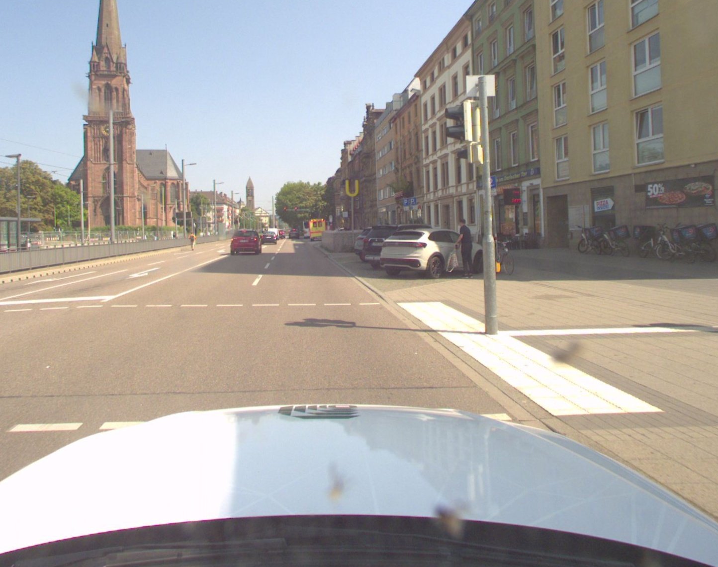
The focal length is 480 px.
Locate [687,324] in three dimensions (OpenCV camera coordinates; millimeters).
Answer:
(4803, 543, 7816)

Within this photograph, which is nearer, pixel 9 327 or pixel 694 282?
pixel 9 327

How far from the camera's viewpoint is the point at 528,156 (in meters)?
28.4

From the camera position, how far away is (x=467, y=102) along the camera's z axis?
265 inches

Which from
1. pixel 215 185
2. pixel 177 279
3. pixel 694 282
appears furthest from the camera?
pixel 215 185

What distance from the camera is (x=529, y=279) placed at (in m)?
14.4

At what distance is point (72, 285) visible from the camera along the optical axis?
1341 cm

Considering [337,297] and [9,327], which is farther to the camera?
[337,297]

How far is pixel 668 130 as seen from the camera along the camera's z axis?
18.1 meters

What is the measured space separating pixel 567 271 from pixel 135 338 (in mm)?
13409

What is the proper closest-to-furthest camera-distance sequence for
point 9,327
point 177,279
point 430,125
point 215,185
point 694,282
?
point 9,327, point 694,282, point 177,279, point 430,125, point 215,185

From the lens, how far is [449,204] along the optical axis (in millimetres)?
41694

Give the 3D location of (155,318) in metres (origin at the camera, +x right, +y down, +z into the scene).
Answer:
(-3.44, 0.59, 7.93)

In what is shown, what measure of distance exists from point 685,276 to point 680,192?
20.2 ft

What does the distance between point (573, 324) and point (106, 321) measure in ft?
24.0

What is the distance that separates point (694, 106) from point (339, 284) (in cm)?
1376

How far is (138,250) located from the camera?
32.0 meters

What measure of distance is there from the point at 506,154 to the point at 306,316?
2644 cm

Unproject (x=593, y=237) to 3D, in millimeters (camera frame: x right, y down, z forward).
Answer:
(9770, -2024, 21385)

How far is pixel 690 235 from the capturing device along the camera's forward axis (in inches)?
641

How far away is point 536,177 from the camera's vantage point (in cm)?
2768

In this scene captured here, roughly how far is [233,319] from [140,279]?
323 inches

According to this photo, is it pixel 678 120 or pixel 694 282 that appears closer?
pixel 694 282
